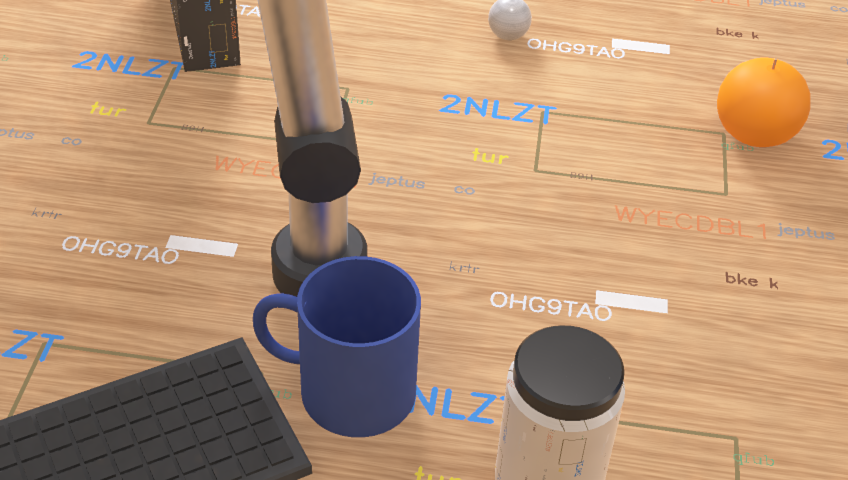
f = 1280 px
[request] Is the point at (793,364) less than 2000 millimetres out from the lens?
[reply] Yes
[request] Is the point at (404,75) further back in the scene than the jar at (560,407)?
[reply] Yes
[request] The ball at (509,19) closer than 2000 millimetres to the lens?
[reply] Yes
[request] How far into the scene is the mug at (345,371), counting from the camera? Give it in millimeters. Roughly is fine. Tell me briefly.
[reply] Looks like 866 millimetres.
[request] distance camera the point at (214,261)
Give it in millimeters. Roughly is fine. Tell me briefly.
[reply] Somewhere near 1036 millimetres.
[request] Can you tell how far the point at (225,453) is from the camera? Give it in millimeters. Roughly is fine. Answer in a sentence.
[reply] I'd estimate 881 millimetres.
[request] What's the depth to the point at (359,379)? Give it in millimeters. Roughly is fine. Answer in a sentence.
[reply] It's about 871 millimetres away.
